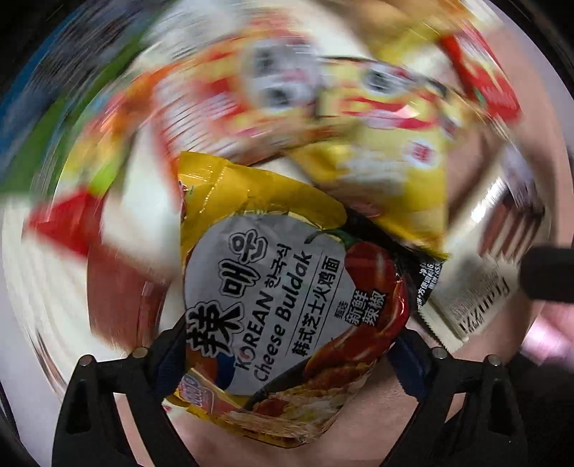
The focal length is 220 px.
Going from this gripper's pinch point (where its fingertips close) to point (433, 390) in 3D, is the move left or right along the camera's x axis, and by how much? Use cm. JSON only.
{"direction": "right", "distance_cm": 4.9}

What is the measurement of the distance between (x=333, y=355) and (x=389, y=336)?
0.084 ft

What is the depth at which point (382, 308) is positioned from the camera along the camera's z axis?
0.08 m

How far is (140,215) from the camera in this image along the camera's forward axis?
15.6 cm

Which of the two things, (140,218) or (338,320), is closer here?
(338,320)

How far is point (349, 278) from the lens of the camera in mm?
85

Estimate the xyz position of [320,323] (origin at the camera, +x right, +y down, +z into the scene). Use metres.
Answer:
(0.012, 0.033, 0.080)

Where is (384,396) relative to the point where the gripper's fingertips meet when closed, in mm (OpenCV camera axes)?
(85, 105, 13)

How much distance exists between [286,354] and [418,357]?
0.185ft

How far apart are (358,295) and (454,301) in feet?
0.30

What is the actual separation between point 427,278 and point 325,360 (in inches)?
2.67

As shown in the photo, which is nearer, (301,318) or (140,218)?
(301,318)

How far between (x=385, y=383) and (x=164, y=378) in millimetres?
166

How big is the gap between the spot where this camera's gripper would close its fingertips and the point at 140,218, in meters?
0.14

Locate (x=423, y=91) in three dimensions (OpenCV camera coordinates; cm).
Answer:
(8.6, -9.4, 9.8)

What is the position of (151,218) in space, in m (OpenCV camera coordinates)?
(-0.114, -0.016, 0.156)

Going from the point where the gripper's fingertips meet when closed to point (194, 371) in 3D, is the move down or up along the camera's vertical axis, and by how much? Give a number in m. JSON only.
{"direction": "down", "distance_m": 0.028}

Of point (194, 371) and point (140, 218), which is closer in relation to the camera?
point (194, 371)

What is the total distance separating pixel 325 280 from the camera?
84 millimetres

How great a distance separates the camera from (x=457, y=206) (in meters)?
0.11

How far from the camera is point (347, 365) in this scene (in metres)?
0.08

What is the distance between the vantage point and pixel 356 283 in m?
0.08

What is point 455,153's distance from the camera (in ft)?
0.34

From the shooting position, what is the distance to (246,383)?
77 mm

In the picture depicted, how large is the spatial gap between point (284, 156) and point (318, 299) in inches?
3.39
